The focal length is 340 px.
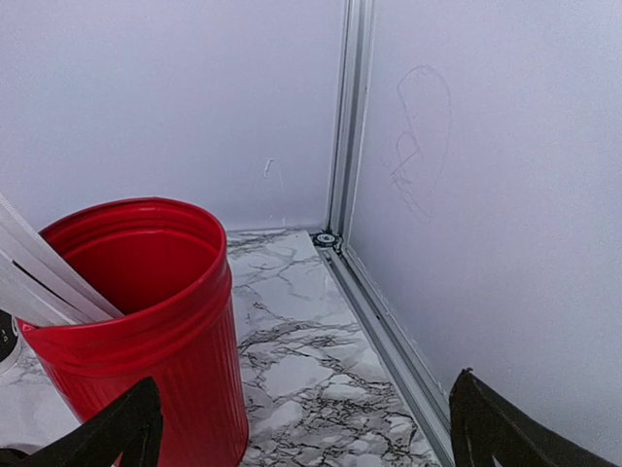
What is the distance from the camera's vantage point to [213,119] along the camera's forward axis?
428 mm

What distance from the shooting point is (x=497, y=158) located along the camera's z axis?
0.731 ft

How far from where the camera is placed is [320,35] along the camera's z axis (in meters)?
0.41

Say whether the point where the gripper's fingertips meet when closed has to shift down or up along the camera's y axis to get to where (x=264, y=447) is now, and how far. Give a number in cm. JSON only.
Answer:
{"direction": "down", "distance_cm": 9.6}

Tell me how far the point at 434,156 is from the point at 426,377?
21.4cm

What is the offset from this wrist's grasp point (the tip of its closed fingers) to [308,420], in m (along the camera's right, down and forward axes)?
(0.003, 0.086, 0.125)

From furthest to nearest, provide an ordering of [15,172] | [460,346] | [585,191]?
[15,172]
[460,346]
[585,191]

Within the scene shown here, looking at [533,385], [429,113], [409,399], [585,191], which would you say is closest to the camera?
[585,191]

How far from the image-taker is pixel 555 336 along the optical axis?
0.558ft

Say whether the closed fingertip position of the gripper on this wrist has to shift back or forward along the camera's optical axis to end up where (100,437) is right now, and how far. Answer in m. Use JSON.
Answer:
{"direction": "back", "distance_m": 0.035}

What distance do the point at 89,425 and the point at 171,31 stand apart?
0.44 m

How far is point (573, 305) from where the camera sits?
0.16 m

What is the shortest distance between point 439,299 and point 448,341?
42 mm

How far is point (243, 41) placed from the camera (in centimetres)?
39.1

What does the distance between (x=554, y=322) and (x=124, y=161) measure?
19.99 inches

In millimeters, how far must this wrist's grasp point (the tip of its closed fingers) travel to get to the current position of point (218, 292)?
54

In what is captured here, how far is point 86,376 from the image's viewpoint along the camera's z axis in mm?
92

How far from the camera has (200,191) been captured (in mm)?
469

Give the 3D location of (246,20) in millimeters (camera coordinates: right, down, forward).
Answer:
(-74, -276, 379)

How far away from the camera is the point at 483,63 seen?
22.1 cm

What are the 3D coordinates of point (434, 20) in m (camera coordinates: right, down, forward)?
(0.130, -0.207, 0.269)

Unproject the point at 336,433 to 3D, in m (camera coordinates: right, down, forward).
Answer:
(0.024, 0.144, 0.208)

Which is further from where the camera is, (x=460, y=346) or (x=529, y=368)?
(x=460, y=346)

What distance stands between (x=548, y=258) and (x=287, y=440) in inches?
8.49

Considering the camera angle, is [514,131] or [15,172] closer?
[514,131]

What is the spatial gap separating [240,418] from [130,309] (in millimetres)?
97

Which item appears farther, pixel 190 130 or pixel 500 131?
pixel 190 130
